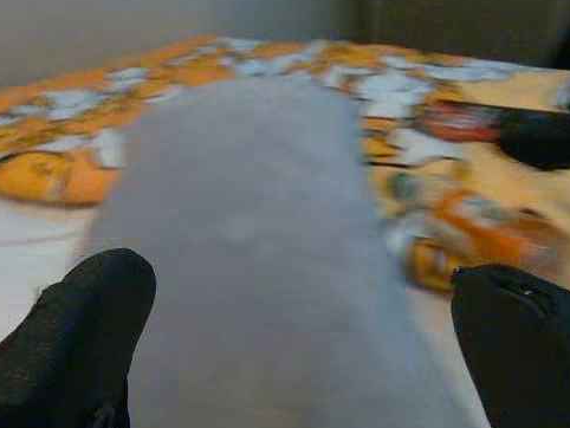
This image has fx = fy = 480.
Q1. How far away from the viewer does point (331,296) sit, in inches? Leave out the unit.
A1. 9.4

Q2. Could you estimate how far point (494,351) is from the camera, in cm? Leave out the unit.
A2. 8.7

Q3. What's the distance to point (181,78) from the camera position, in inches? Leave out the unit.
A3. 41.1

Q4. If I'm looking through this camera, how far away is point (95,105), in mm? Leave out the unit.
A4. 932

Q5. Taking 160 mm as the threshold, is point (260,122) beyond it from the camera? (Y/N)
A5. Y

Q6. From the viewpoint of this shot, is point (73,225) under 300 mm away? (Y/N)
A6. N

